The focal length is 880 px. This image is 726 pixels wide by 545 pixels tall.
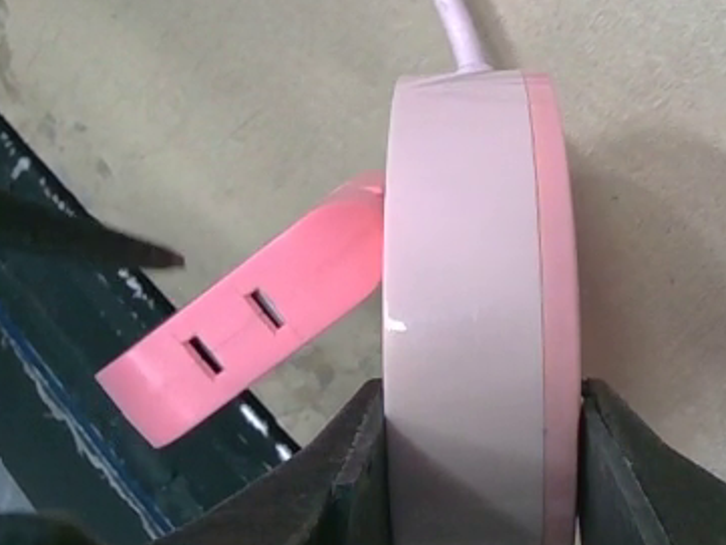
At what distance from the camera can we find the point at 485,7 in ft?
0.71

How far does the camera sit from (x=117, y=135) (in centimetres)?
31.8

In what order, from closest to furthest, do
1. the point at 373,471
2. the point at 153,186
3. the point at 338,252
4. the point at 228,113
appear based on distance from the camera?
the point at 373,471, the point at 338,252, the point at 228,113, the point at 153,186

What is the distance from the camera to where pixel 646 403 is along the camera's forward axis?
0.663ft

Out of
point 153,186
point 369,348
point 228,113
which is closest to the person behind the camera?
point 369,348

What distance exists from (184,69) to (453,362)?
0.659 ft

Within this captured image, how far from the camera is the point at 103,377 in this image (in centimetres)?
15.2

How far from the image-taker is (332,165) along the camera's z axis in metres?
0.26

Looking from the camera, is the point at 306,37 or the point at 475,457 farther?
the point at 306,37

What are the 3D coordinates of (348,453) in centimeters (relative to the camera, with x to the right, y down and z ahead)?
(-0.1, 2.1, 10.4)

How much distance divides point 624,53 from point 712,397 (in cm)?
8.2

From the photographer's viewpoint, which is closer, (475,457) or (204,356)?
(475,457)

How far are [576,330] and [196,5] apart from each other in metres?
0.21

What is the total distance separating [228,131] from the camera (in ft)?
0.93

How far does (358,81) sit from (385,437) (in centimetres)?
15.0

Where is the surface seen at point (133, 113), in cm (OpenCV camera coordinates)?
(-7.7, -5.5, 31.1)

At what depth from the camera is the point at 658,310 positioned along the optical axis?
0.20 meters

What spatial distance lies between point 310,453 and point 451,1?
14.6 cm

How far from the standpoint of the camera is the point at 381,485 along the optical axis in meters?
0.09

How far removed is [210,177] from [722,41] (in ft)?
0.56

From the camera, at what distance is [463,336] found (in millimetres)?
122

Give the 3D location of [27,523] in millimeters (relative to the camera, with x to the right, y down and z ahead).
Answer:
(-13, 10, 38)

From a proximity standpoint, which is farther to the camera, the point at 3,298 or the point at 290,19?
the point at 3,298
